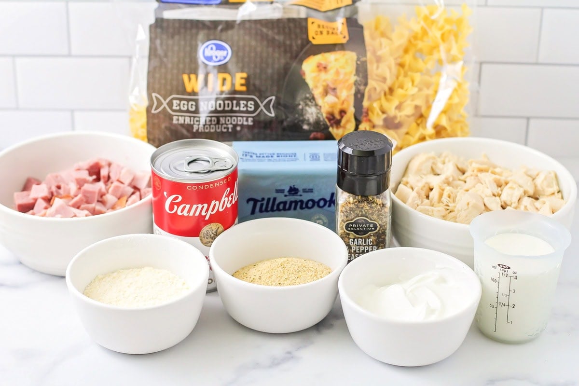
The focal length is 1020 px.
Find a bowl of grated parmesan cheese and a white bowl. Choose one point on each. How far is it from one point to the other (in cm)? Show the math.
Bowl of grated parmesan cheese: at (138, 292), depth ≈ 74.9 cm
White bowl: at (405, 332), depth ≈ 70.4 cm
Difference across the image ≈ 19.1 cm
Depth difference = 74.9 − 70.4 = 4.5 cm
Distance = √(difference across the image² + depth difference²) = √(19.1² + 4.5²) = 19.6 cm
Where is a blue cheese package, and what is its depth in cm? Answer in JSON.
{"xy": [287, 180], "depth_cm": 84.1}
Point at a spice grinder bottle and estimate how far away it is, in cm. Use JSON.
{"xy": [364, 191], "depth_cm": 77.6}
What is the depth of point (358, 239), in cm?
80.0
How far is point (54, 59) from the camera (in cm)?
100.1
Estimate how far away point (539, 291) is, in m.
0.731
